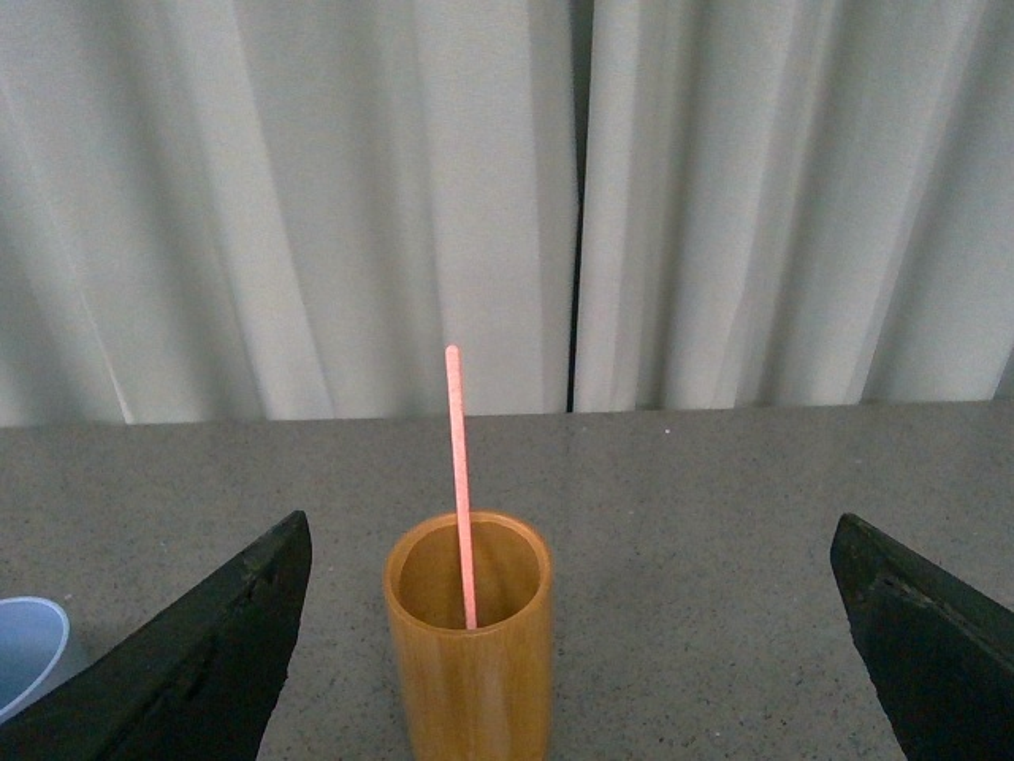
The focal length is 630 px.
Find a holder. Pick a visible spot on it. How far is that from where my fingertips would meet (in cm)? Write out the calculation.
Where the fingertips would meet: at (557, 530), depth ≈ 10.0 cm
Holder: at (471, 698), depth ≈ 28.3 cm
Ahead = object depth - fingertip depth = 28.3 - 10.0 = 18.3 cm
Right of the fingertips ≈ -2.5 cm
Down from the fingertips ≈ 11.7 cm
Total distance = √(ahead² + right² + down²) = √(18.3² + (-2.5)² + 11.7²) = 21.9 cm
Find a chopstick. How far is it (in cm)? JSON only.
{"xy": [461, 478], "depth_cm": 32.9}
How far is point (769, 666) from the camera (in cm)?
39.3
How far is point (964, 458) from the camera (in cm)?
58.4
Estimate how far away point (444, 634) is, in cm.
26.7
